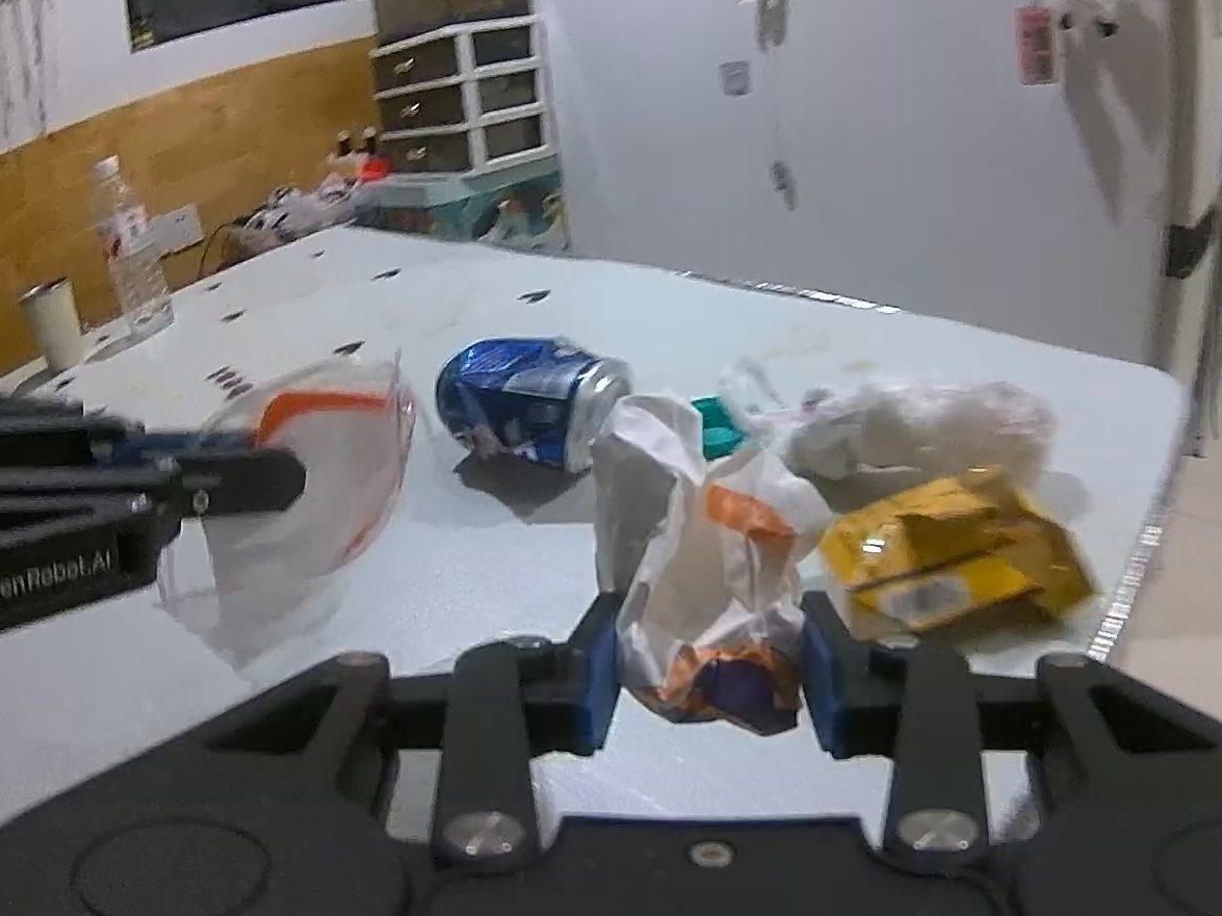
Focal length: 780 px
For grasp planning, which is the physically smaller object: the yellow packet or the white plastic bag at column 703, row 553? white plastic bag
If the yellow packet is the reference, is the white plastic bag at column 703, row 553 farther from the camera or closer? closer
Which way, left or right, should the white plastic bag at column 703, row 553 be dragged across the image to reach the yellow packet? right
